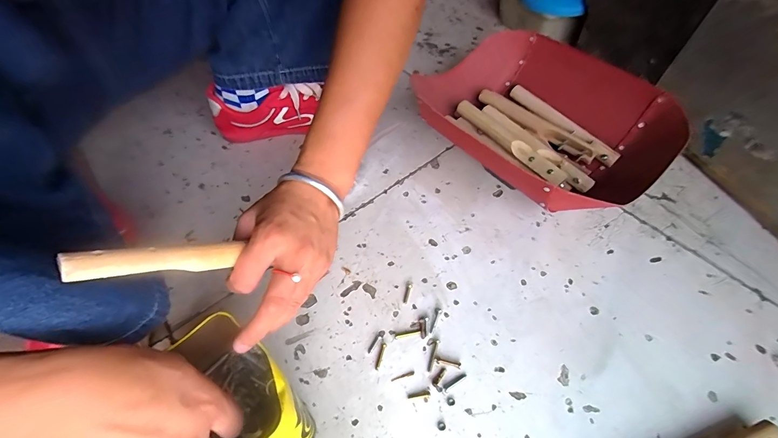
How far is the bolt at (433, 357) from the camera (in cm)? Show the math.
Edge pixels: (435, 339), (429, 372)
True size ≈ 3.3 cm
Size in the image = √((435 − 429)² + (372 − 339)²) = 34 px
Focal length ≈ 360 px
Distance from the camera = focal length × true size ÷ size in the image = 360 × 3.3 ÷ 34 = 34.9 cm
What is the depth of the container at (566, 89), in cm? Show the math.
Edge pixels: (411, 76), (688, 136)
True size ≈ 37.3 cm
Size in the image = √((688 − 411)² + (136 − 76)²) = 283 px
Distance from the camera = focal length × true size ÷ size in the image = 360 × 37.3 ÷ 283 = 47.4 cm
